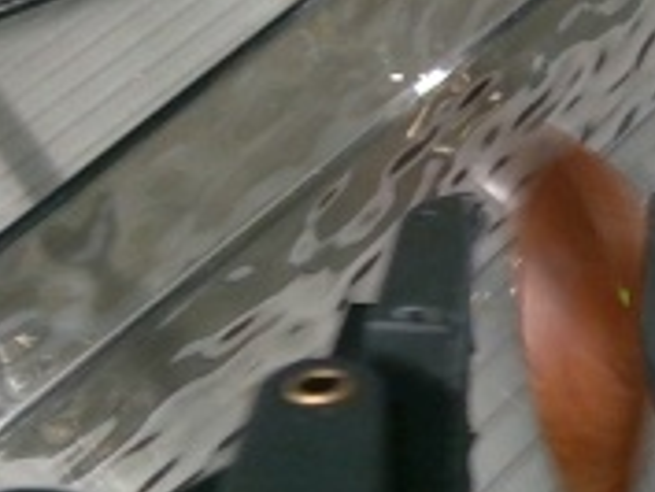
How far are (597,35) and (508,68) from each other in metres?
0.03

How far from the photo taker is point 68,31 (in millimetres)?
259

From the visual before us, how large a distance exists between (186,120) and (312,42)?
0.03 metres

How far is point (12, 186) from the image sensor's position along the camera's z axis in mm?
241

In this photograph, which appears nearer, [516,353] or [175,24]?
[516,353]

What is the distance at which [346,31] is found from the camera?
144 mm

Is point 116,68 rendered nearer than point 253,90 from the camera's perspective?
No

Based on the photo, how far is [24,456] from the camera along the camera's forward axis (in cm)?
12.8

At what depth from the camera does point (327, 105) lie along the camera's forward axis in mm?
151

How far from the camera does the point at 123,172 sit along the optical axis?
0.451 ft

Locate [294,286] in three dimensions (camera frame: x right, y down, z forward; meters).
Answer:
(-0.005, 0.007, 0.143)

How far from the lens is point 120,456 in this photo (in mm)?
144

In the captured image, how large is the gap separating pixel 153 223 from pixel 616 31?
9.6 cm

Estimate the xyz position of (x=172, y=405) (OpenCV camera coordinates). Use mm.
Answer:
(-25, 26, 144)

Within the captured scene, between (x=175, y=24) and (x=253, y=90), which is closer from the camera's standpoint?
(x=253, y=90)

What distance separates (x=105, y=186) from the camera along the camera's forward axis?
0.14m

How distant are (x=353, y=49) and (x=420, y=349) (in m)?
0.09
